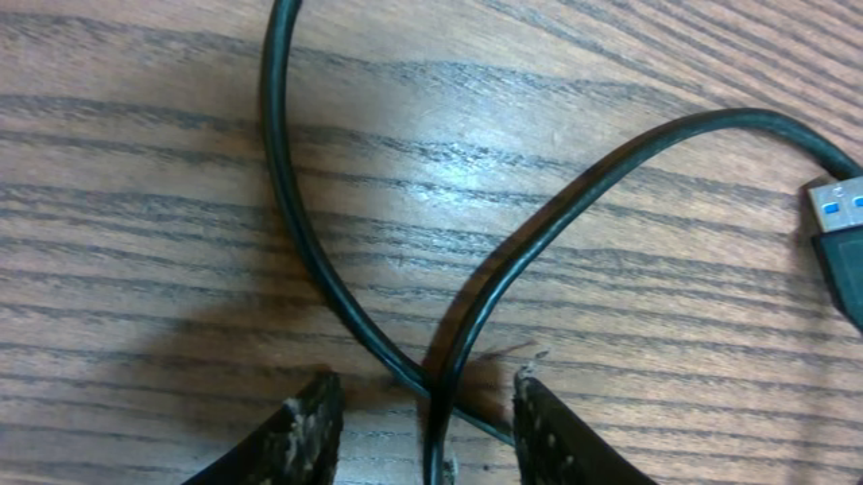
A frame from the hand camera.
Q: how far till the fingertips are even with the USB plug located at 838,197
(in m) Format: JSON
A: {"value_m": 0.040}
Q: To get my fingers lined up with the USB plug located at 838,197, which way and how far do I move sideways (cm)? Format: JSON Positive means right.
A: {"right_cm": 11.0}
